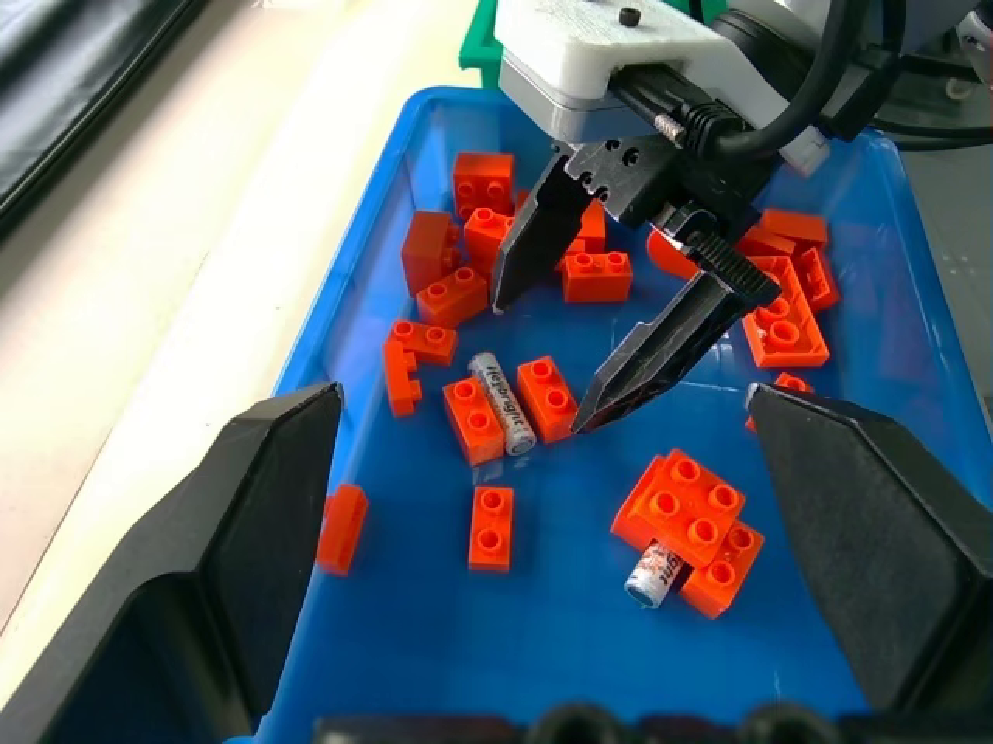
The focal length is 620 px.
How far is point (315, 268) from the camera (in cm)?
31.1
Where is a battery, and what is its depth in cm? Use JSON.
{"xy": [518, 434], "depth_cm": 24.2}
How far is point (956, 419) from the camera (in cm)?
19.3
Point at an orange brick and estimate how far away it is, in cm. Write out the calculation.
Location: (550, 402)
Endpoints: (532, 362), (565, 437)
Apparent span = √((565 - 532)² + (437 - 362)²) = 82 px
Actual span ≈ 3.3 cm
Depth = focal length · actual span / apparent span = 620 · 3.3 / 82 = 25.0 cm
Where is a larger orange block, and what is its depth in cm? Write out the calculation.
Location: (491, 530)
Endpoints: (488, 569), (494, 487)
Apparent span = √((494 - 488)² + (569 - 487)²) = 82 px
Actual span ≈ 3.0 cm
Depth = focal length · actual span / apparent span = 620 · 3.0 / 82 = 22.7 cm
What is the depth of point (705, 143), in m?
0.133
